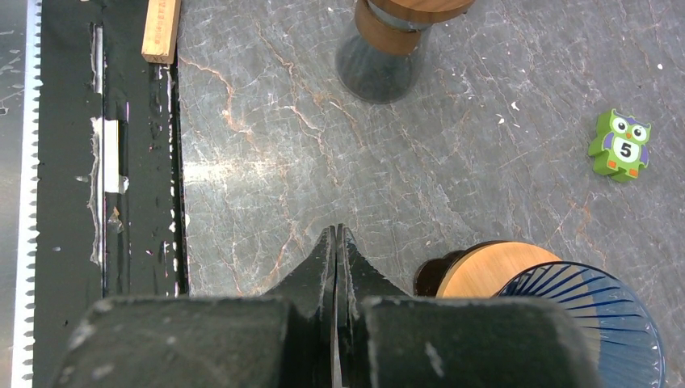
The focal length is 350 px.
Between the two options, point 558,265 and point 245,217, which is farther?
point 245,217

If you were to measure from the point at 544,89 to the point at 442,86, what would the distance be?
0.120 metres

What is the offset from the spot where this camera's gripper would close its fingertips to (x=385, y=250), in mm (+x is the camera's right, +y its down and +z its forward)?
(44, 36, 184)

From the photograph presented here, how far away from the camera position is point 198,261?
0.311 m

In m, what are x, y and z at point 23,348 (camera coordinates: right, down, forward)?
(-0.257, 0.124, 0.280)

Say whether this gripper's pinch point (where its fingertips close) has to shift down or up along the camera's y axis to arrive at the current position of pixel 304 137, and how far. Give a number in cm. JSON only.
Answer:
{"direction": "up", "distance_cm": 7.3}

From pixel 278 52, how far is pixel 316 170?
13.1 cm

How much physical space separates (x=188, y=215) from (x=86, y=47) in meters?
0.192

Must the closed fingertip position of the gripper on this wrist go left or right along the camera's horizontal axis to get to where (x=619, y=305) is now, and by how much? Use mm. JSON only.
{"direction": "right", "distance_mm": 158}

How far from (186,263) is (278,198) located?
100 millimetres

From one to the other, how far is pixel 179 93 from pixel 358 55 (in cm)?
17.6

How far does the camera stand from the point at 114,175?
12.40 inches

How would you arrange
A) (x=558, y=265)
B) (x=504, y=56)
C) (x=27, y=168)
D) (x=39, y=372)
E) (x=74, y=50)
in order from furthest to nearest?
1. (x=504, y=56)
2. (x=74, y=50)
3. (x=27, y=168)
4. (x=39, y=372)
5. (x=558, y=265)

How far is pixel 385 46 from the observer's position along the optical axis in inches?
10.99

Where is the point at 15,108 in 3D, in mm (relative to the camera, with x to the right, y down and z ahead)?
(-295, -78, 314)

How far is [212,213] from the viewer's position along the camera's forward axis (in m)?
0.321

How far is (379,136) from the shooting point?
35.5 cm

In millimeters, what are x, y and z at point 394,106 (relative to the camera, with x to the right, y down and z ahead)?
(56, -92, 363)

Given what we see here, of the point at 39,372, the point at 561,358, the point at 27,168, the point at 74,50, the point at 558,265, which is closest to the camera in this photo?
the point at 561,358

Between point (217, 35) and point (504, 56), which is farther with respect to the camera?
point (504, 56)

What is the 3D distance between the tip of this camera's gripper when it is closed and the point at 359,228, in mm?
187

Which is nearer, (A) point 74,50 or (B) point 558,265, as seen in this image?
(B) point 558,265

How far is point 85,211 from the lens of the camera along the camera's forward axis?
0.305 meters

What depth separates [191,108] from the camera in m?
0.337

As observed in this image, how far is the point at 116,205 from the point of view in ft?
1.018

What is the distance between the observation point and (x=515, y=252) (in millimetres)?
247

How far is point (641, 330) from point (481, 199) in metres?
0.182
